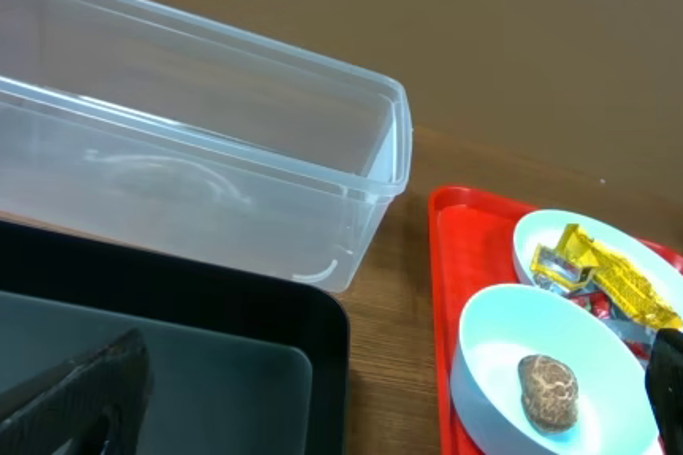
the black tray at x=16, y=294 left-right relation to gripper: left
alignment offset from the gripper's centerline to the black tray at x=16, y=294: left 20.0 cm, then down 10.0 cm
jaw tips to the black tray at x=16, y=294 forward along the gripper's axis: 13.8 cm
